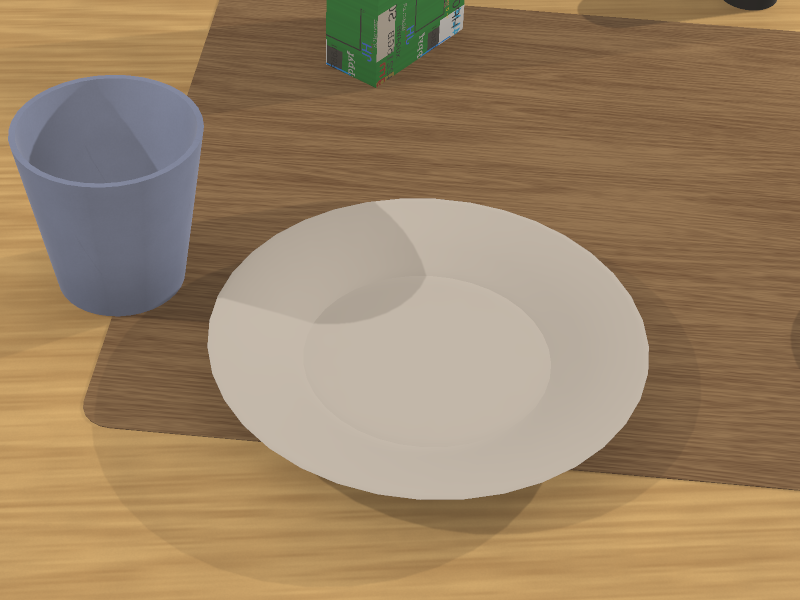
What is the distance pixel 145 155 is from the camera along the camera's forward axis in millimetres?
790

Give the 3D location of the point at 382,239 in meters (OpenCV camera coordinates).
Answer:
(-0.009, -0.031, 0.807)

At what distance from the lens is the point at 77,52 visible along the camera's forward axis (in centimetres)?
94.8

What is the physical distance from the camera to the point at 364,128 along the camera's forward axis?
2.951ft

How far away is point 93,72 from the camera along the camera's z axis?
0.933 metres

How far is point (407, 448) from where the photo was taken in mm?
708

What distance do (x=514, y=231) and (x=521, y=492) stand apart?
0.534 feet

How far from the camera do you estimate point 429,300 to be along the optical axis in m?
0.785

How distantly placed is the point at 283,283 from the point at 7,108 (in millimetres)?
231

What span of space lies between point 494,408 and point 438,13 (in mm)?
312

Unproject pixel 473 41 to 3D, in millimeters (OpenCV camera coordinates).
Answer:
(45, -159, 972)

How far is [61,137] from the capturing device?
2.538 feet

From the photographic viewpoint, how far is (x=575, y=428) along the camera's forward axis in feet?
2.326

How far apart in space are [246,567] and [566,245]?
245 millimetres

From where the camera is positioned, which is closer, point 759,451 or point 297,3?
point 759,451

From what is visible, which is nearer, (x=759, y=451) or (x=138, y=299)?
(x=759, y=451)

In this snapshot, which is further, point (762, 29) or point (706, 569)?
point (762, 29)
